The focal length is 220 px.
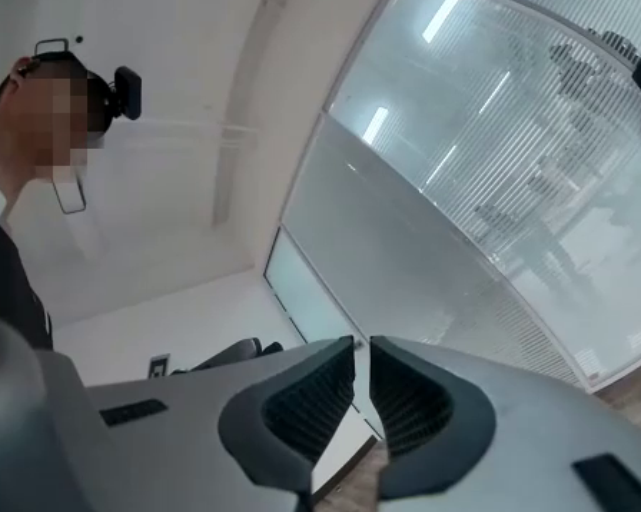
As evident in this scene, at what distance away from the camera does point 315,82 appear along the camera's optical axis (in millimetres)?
1219

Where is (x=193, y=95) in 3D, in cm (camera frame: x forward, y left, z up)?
(146.0, 114.1, 131.0)

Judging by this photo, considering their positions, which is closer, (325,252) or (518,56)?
(518,56)

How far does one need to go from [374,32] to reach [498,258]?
1.374 meters

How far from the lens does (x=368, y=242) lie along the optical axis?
48.69 inches

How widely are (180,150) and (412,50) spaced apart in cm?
208.5

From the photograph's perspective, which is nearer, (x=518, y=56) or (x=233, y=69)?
(x=518, y=56)

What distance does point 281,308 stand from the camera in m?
2.228

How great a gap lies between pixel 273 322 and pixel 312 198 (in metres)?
1.292

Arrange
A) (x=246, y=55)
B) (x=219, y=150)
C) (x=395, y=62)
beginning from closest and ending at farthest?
(x=395, y=62) < (x=246, y=55) < (x=219, y=150)

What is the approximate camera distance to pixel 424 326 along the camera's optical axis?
3.569ft

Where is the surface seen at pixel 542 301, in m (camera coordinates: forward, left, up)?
(0.610, -0.896, -0.222)

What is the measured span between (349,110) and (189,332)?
229.8cm

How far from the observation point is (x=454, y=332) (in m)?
0.954

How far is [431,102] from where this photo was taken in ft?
2.471

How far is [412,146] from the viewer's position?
2.915ft

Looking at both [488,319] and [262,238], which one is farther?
[262,238]

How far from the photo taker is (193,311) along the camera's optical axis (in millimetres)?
2064

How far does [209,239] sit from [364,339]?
2.072 meters

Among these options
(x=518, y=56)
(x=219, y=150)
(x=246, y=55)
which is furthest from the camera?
(x=219, y=150)

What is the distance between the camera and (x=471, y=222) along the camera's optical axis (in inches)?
30.59

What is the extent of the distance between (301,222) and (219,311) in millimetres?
1254

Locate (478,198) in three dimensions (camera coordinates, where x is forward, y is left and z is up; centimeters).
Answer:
(73.1, -65.7, 23.3)
